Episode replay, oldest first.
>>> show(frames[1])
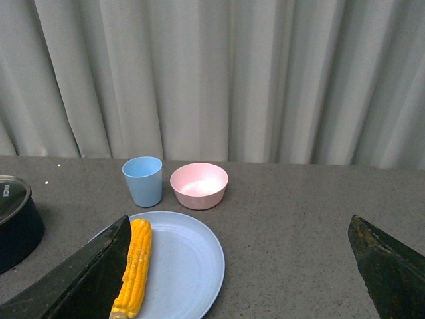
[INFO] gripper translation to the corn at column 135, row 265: 4.5 in to the left, then 9.2 in down, then 6.6 in forward
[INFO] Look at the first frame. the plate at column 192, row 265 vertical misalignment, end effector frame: 10.8 in down
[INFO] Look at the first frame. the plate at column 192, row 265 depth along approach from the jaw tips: 7.8 in
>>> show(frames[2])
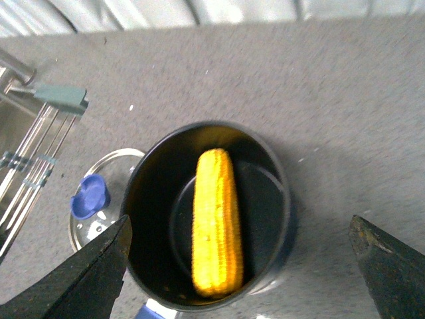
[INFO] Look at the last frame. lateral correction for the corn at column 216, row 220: 0.2 in to the left
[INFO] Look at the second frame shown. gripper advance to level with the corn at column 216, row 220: 4.8 in
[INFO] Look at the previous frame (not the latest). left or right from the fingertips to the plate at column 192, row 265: left
